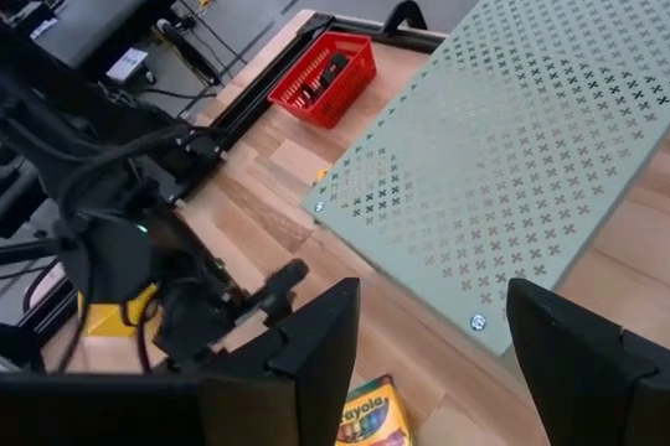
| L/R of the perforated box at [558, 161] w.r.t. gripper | right |
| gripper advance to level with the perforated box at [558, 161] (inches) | 7 |
